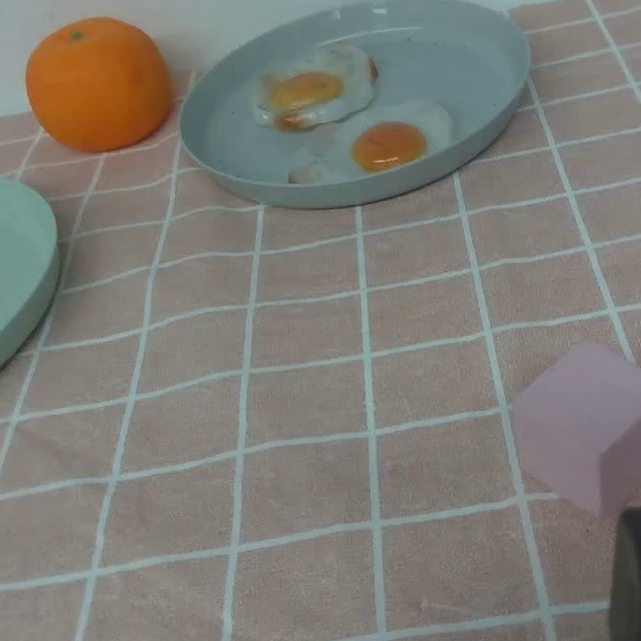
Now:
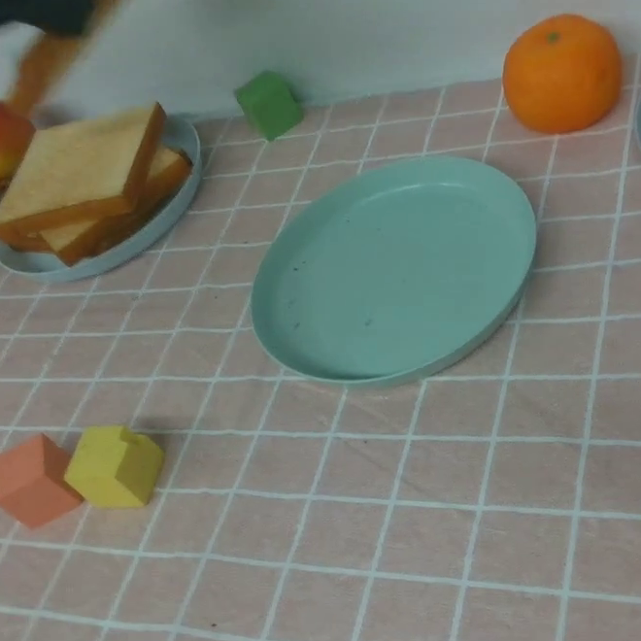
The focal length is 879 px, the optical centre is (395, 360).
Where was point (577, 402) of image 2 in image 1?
[106, 431]
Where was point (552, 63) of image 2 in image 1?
[74, 61]
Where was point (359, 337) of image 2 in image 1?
out of view
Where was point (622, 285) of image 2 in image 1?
[169, 291]
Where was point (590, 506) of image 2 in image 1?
[113, 559]
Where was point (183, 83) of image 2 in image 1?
out of view
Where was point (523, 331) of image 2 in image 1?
[44, 360]
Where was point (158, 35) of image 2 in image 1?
out of view
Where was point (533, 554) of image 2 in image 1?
out of view
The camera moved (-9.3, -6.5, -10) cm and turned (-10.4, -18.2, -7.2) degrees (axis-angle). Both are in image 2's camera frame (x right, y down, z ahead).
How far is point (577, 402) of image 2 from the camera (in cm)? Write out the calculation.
Match in image 1: (106, 431)
Lens distortion: small
With the camera's turn undone = (106, 431) rotated by (10.4, 18.2, 7.2) degrees = (398, 253)
Disparity in x = 398 - 577 = -179 px
Pixels from centre = 398 - 395 = 3 px
Depth = (focal length × move right - pixels from centre × move ahead) / disparity = (879 × (-9.3) - 3 × (-10)) / (-179) = (-8174.7 - (-30)) / (-179) = -8144.7 / (-179) = 45.5 cm
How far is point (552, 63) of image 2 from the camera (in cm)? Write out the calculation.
Match in image 1: (74, 61)
Lens distortion: small
With the camera's turn undone = (74, 61) rotated by (10.4, 18.2, 7.2) degrees = (403, -130)
Disparity in y = -130 - 63 = -193 px
Pixels from centre = -130 - 360 = -490 px
Depth = (focal length × move down - pixels from centre × move ahead) / disparity = (879 × (-6.5) - (-490) × (-10)) / (-193) = (-5713.5 - 4900) / (-193) = -10613.5 / (-193) = 55.0 cm
